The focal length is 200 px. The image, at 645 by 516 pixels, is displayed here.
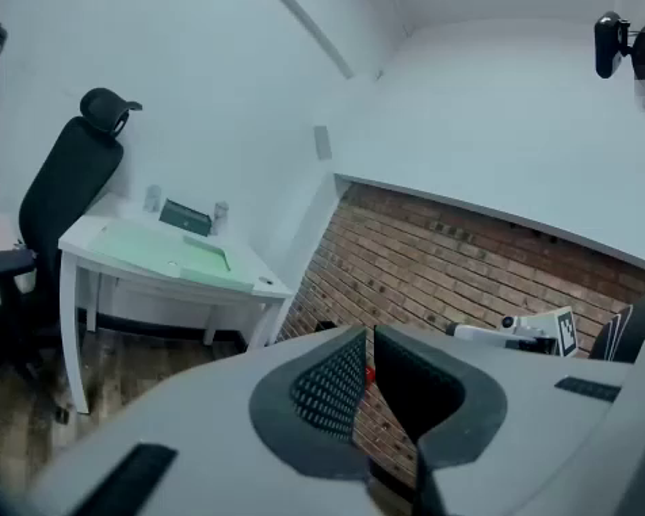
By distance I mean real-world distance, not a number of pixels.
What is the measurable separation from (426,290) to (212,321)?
4.201 feet

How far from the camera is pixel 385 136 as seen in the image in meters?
1.031

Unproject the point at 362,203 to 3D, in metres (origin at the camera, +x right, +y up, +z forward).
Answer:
(0.247, 0.342, 1.239)

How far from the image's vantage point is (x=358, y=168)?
3.679ft

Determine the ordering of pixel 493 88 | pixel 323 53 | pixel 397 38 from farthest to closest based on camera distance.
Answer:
1. pixel 397 38
2. pixel 323 53
3. pixel 493 88

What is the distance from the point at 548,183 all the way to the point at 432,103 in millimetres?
777

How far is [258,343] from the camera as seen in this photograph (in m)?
0.928

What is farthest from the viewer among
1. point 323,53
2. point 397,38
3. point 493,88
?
point 397,38

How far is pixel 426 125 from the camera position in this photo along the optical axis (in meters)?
0.852

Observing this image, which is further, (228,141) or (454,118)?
(228,141)

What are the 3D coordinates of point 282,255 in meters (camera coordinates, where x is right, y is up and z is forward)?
(-0.254, 0.015, 1.324)

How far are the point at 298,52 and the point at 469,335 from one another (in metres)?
1.529

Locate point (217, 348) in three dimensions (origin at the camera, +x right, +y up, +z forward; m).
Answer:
(-0.723, -0.623, 1.346)

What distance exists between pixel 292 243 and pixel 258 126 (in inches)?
28.44

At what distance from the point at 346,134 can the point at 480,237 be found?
1043mm

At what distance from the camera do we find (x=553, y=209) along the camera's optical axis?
0.429 meters

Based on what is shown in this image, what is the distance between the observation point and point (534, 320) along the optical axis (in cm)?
17.3

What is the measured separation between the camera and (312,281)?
1381mm

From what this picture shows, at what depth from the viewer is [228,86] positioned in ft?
2.677

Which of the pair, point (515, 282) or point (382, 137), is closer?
point (515, 282)

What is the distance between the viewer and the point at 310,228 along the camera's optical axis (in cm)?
134.9

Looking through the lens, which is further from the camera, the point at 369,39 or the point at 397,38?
the point at 397,38

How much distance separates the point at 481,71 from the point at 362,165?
0.953 m
